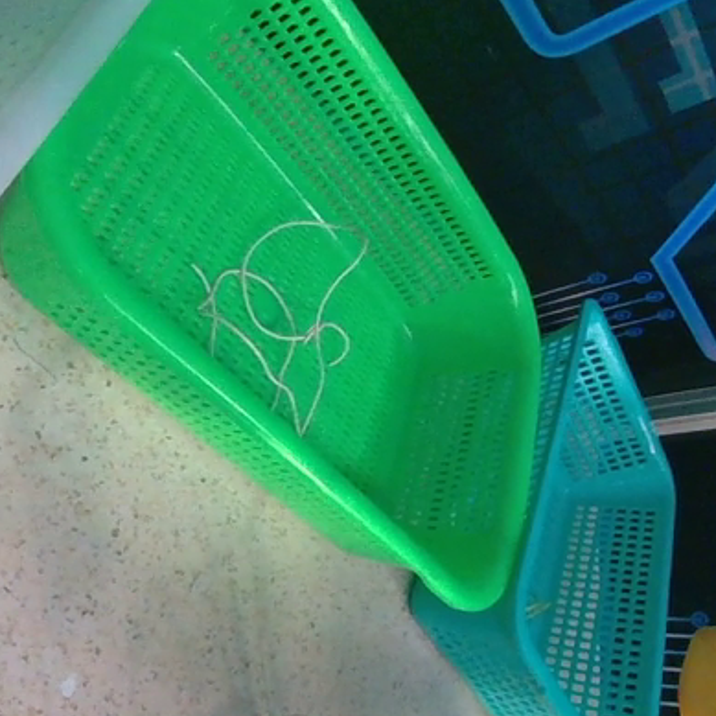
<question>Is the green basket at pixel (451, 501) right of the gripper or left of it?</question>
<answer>right</answer>
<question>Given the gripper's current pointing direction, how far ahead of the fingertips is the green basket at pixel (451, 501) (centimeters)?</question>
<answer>33.4</answer>
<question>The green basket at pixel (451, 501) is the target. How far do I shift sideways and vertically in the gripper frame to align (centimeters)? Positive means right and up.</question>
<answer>(8.6, -20.7)</answer>
